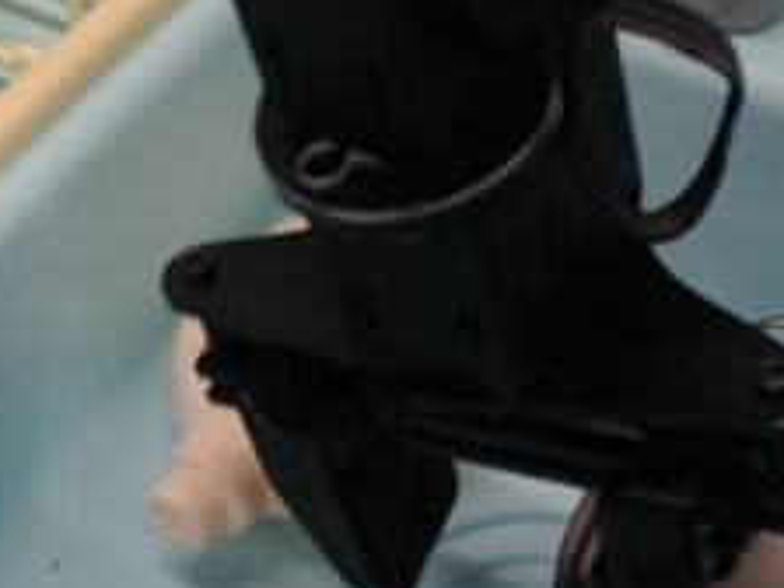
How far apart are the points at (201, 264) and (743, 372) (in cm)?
8.7
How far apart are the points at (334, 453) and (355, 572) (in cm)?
3.2
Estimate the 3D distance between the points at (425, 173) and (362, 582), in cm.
10.9
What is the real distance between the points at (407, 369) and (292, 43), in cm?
6.0
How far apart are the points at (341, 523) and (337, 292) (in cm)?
5.7
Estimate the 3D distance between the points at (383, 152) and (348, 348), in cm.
5.1
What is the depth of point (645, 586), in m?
0.31
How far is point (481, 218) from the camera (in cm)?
26.9
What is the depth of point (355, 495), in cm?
33.4
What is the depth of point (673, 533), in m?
0.30
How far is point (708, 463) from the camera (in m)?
0.30
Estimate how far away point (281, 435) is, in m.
0.32
